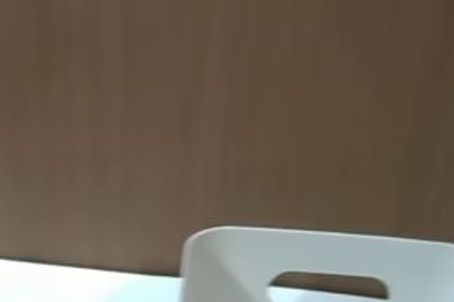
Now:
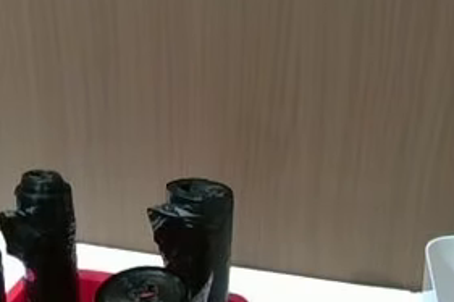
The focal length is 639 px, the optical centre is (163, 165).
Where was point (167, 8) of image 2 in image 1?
out of view
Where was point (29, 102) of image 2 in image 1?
out of view
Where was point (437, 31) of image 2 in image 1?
out of view
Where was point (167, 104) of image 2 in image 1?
out of view
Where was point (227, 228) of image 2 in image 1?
out of view
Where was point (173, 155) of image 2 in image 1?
out of view
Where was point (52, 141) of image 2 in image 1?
out of view
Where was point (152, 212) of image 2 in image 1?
out of view
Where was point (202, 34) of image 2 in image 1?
out of view
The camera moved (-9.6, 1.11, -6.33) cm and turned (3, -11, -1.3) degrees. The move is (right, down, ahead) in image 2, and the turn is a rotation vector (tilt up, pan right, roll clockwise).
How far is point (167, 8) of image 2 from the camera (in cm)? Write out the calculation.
Same point in image 1: out of view, so can't triangulate
Depth ≈ 58.1 cm
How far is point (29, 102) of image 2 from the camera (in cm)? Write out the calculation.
Same point in image 1: out of view, so can't triangulate
Depth ≈ 66.3 cm
